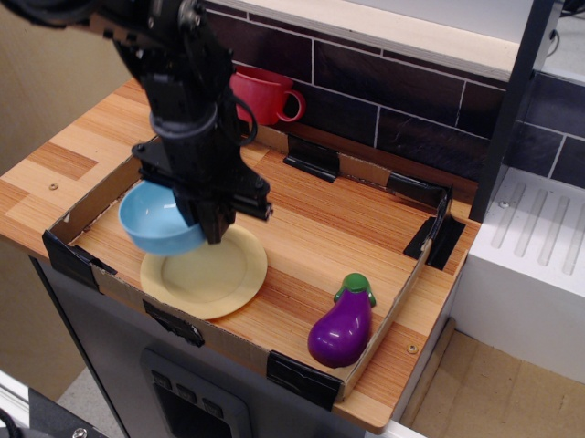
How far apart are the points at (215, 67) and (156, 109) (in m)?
0.04
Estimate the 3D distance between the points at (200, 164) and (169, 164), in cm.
3.5
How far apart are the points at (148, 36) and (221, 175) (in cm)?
12.4
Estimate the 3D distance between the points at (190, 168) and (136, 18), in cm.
11.7
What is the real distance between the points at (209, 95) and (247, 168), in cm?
6.4
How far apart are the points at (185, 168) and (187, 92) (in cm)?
6.4
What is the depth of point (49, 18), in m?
0.20
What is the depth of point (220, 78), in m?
0.32
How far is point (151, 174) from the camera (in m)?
0.39
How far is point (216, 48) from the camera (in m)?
0.30
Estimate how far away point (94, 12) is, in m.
0.21
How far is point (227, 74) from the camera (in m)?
0.32
